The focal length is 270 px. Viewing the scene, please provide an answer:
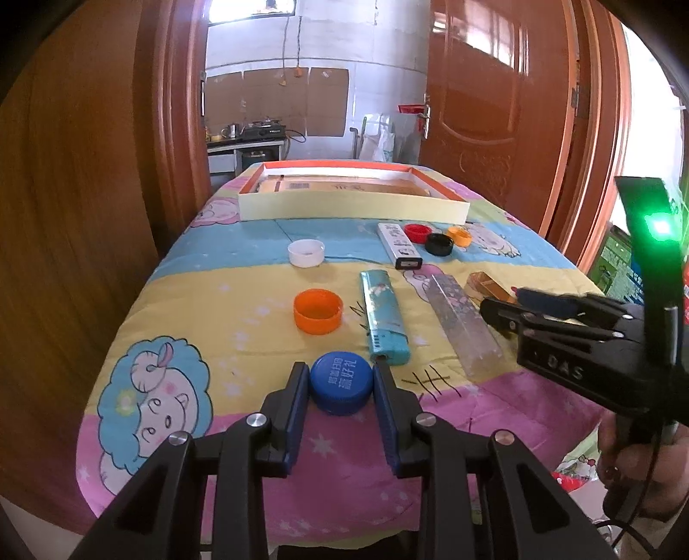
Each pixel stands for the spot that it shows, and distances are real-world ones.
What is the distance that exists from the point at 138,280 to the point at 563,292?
45.2 centimetres

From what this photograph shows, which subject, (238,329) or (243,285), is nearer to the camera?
(238,329)

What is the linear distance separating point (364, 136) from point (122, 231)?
230.9 cm

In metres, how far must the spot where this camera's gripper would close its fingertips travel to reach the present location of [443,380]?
0.057

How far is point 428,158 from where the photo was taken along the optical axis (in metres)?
1.099

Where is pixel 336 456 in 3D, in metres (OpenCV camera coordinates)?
(-0.002, 0.067, 0.100)

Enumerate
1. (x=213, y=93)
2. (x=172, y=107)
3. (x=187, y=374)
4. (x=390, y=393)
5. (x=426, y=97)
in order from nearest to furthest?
(x=390, y=393) < (x=187, y=374) < (x=172, y=107) < (x=426, y=97) < (x=213, y=93)

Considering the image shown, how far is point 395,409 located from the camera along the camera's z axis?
0.269ft

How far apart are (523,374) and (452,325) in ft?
0.195

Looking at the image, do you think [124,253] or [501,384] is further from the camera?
[124,253]

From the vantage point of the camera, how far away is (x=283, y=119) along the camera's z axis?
1818 mm

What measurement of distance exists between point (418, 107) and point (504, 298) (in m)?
1.875

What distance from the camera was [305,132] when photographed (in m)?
1.920

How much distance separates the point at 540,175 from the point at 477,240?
524mm

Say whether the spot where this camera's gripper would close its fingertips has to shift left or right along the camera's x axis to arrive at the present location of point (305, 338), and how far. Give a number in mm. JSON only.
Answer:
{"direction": "left", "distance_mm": 21}

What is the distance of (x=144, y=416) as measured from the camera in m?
0.098

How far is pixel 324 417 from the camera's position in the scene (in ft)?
0.374

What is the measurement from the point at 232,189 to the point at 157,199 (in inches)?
5.80

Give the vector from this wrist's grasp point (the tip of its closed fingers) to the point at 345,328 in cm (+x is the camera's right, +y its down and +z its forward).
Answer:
(0.2, -1.8, 3.0)

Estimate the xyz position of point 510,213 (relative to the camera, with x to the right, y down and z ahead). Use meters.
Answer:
(0.532, -0.276, 0.677)

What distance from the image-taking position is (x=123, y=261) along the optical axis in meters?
0.179

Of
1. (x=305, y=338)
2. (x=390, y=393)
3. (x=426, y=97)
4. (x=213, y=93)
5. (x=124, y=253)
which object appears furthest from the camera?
(x=213, y=93)

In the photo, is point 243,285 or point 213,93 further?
point 213,93

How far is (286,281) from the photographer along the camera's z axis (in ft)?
0.640

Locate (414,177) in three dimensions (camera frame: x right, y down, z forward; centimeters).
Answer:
(14.1, -24.2, 46.6)

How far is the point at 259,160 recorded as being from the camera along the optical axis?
5.480 ft

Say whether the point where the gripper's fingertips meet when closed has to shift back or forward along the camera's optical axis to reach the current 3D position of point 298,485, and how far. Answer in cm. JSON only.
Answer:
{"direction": "back", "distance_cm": 4.2}
